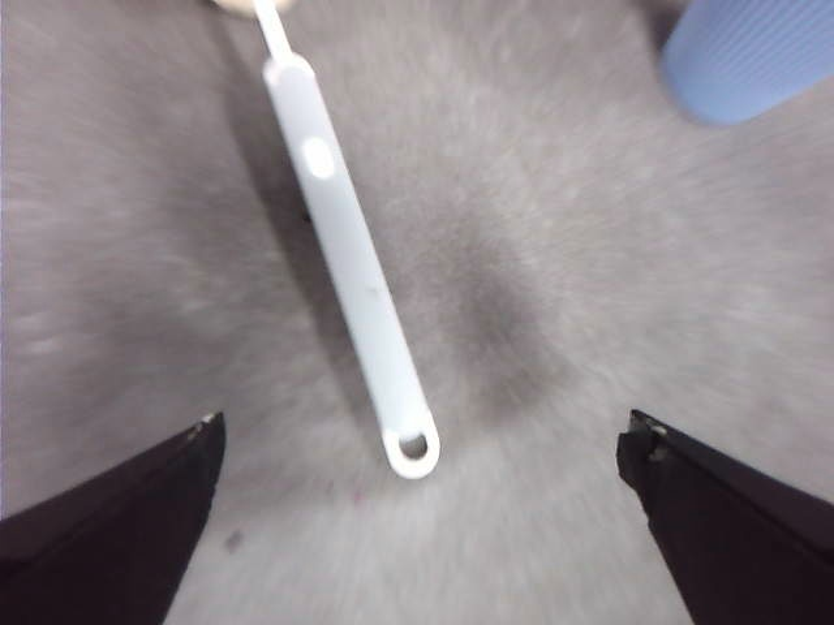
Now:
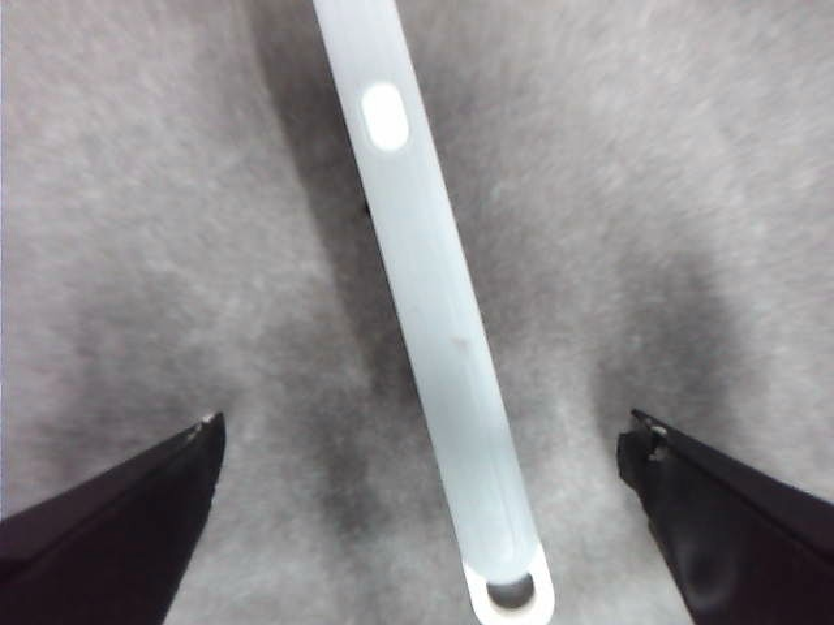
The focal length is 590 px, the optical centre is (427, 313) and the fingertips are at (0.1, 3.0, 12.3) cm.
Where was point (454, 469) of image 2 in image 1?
[372, 367]
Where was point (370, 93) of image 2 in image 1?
[308, 143]
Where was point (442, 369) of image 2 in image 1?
[361, 307]
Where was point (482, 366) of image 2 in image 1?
[387, 306]
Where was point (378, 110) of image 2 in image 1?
[313, 154]
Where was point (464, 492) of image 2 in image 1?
[380, 381]
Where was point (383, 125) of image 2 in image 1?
[317, 163]
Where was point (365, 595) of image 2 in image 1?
[320, 461]
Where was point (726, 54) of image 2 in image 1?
[521, 121]
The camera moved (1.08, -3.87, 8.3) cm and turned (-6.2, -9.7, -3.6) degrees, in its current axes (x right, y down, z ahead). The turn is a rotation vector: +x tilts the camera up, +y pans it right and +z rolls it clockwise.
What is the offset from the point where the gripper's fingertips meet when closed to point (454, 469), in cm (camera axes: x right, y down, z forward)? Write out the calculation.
In image 1: (372, 367)
Lens distortion: small
Without the rotation = (372, 367) rotated by (6.2, 9.7, 3.6) degrees = (471, 302)
Disparity in y = 302 - 469 = -167 px
Pixels from centre = 302 - 313 = -11 px
Depth = (focal length · move down - pixels from centre · move ahead) / disparity = (590 · (-3.87) - (-11) · 8.3) / (-167) = (-2283.3 - (-91.3)) / (-167) = -2192 / (-167) = 13.1 cm
Right of the camera = (x - centre x) · depth / focal length = (454 - 427) · 13.1 / 590 = 0.6 cm
Down from the camera = (y - centre y) · depth / focal length = (469 - 313) · 13.1 / 590 = 3.5 cm
Offset = (right, down, depth) - fingertips = (0.6, 3.5, 13.1) - (0.1, 3.0, 12.3) = (0.5, 0.5, 0.8) cm
Would closing now pinch that exact spot? maybe
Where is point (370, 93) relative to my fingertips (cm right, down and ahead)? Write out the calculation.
In image 1: (308, 143)
Lens distortion: small
Without the rotation = (308, 143) rotated by (6.2, 9.7, 3.6) degrees = (420, 71)
Disparity in x = 420 - 370 = 50 px
Pixels from centre = 420 - 427 = -7 px
Depth = (focal length · move right - pixels from centre · move ahead) / disparity = (590 · 1.08 - (-7) · 8.3) / 50 = (637.2 - (-58.1)) / 50 = 695.3 / 50 = 13.9 cm
Right of the camera = (x - centre x) · depth / focal length = (370 - 427) · 13.9 / 590 = -1.3 cm
Down from the camera = (y - centre y) · depth / focal length = (93 - 313) · 13.9 / 590 = -5.2 cm
Offset = (right, down, depth) - fingertips = (-1.3, -5.2, 13.9) - (0.1, 3.0, 12.3) = (-1.4, -8.2, 1.6) cm
Would closing now pinch that exact spot? no
